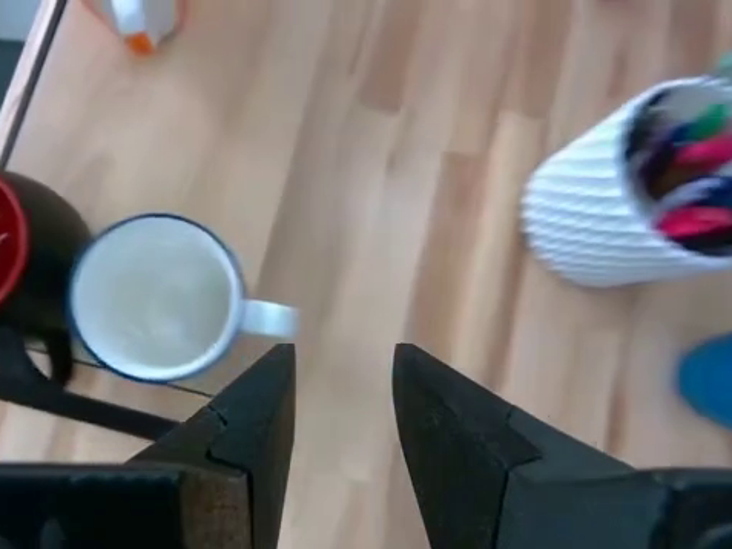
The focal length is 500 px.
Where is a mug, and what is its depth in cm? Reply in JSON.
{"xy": [177, 299], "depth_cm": 29.6}
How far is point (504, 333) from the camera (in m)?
0.40
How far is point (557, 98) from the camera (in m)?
0.44
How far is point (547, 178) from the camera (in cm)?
37.8
